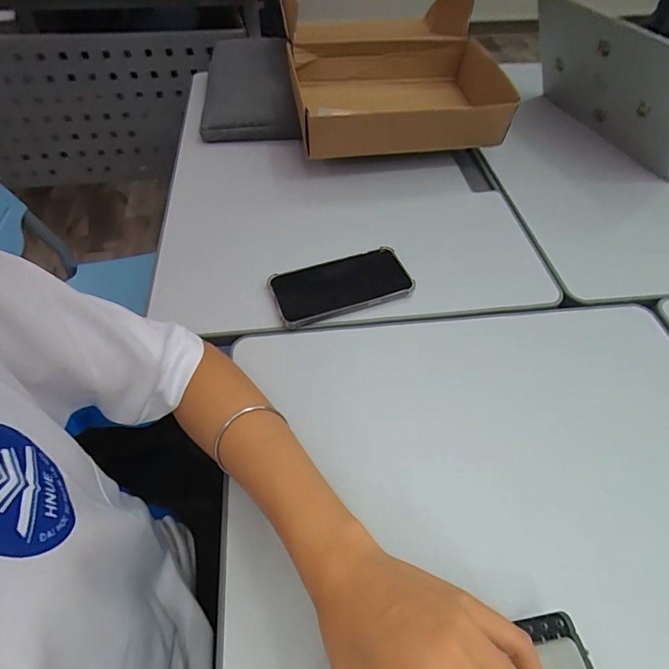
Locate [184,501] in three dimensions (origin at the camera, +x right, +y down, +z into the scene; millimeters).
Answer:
(-240, 267, 658)

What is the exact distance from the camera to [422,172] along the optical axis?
67.8 cm

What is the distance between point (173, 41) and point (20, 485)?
1.035 meters

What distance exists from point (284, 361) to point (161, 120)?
2.946 ft

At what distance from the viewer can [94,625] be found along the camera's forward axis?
0.762 ft

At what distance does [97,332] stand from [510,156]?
24.87 inches

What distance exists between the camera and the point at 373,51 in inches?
27.50

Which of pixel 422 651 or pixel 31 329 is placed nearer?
pixel 422 651

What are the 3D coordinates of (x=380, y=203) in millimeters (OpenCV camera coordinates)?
(70, -198, 619)

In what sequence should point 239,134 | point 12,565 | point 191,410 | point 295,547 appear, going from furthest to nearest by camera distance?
point 239,134, point 191,410, point 295,547, point 12,565

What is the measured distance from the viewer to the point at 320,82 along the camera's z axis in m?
0.734

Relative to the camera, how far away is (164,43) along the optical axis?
914mm

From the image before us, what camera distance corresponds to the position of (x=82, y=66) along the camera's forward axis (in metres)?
0.924

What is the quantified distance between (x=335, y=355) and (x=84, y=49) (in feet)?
3.097

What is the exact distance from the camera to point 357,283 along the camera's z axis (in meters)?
0.499

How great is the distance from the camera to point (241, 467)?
31.3 centimetres

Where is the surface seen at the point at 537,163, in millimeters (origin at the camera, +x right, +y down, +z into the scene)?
(319, -269, 645)

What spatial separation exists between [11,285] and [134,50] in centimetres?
96.4

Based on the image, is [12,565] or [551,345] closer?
[12,565]

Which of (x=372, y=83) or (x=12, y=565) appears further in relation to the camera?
(x=372, y=83)

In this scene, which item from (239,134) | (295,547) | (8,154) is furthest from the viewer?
(8,154)

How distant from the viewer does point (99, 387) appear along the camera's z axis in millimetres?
287

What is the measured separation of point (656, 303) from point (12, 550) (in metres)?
0.643
